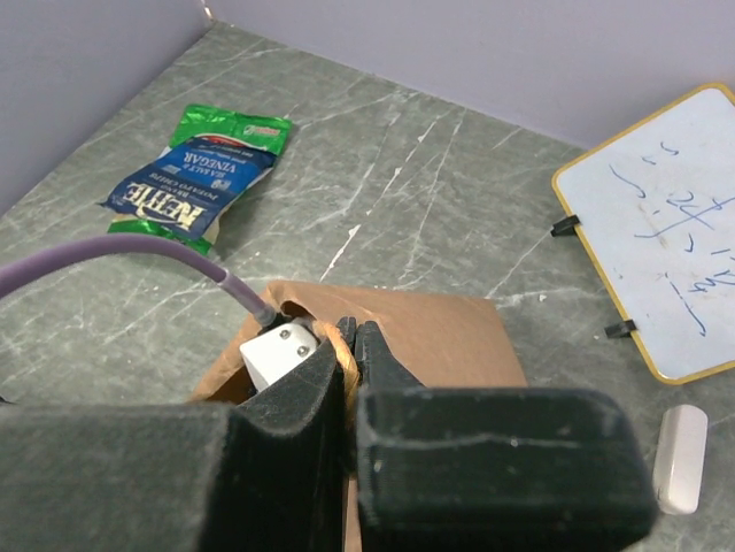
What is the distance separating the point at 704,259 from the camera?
483mm

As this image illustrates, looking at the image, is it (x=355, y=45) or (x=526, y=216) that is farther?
(x=355, y=45)

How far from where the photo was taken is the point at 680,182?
51.4 cm

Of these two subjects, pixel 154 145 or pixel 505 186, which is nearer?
pixel 505 186

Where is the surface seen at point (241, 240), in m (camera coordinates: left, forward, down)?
(0.189, 0.635, -0.045)

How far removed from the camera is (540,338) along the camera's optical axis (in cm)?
53.7

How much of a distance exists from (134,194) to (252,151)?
17.8 cm

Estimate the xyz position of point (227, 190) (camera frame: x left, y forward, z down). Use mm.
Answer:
(203, 618, -113)

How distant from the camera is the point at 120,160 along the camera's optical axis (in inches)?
28.62

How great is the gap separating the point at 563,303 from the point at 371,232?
0.264 meters

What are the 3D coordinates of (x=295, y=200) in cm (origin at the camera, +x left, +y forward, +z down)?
(11.7, 66.0, -10.5)

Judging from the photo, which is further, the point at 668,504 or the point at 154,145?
the point at 154,145

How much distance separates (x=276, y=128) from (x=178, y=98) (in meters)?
0.214

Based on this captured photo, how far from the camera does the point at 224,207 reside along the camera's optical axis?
598 mm

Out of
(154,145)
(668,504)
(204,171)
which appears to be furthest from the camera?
(154,145)

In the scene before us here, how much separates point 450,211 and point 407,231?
0.069m

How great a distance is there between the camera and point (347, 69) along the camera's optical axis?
785 millimetres

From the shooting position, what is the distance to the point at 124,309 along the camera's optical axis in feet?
1.965

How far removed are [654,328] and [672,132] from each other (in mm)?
235

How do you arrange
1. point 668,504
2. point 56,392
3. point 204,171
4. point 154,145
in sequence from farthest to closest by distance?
point 154,145, point 204,171, point 56,392, point 668,504

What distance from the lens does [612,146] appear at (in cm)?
56.9

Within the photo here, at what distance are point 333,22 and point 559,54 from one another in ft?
1.207

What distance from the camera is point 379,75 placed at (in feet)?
2.533
